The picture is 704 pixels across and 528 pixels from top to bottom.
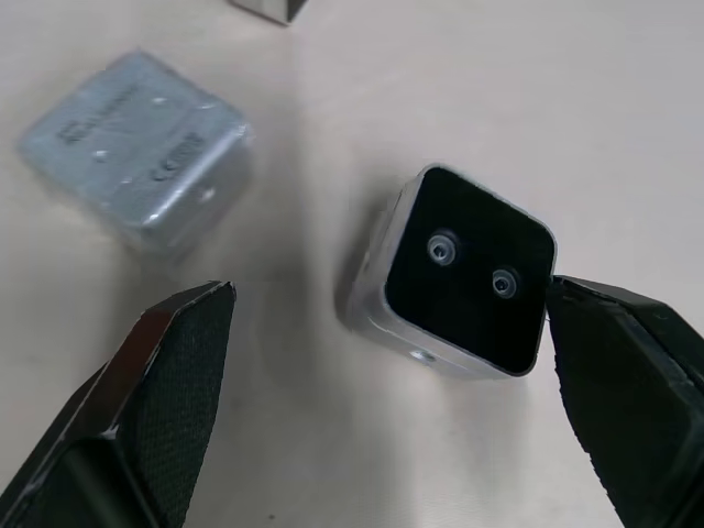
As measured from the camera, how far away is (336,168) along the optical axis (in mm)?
139

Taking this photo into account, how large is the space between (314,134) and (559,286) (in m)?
0.088

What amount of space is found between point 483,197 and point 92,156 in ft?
0.316

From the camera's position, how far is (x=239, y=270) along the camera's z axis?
12.1cm

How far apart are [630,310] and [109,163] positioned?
11.5 cm

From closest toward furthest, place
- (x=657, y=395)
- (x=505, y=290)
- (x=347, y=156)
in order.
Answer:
(x=657, y=395) < (x=505, y=290) < (x=347, y=156)

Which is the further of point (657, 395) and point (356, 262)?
point (356, 262)

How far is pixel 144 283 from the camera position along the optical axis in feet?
0.378

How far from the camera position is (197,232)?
4.84 inches

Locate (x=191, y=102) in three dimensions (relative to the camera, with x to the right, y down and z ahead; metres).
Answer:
(-0.041, -0.042, 0.115)

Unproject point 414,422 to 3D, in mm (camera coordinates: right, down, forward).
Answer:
(18, 43, 117)

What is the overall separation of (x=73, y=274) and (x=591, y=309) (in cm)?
12.2

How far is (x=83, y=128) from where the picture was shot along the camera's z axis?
0.108 metres

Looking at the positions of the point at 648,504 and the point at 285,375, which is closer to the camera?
the point at 648,504

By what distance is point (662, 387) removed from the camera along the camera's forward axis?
0.061m

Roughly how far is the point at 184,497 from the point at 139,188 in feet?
0.227

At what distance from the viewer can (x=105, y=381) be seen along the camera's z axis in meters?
0.062

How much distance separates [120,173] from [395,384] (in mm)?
89

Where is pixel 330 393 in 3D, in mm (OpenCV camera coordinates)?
(-4, 35, 116)

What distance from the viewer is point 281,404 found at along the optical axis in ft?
0.365

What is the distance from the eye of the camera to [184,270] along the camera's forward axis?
118 mm

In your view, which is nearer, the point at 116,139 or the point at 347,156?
the point at 116,139

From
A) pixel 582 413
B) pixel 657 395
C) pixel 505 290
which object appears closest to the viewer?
pixel 657 395
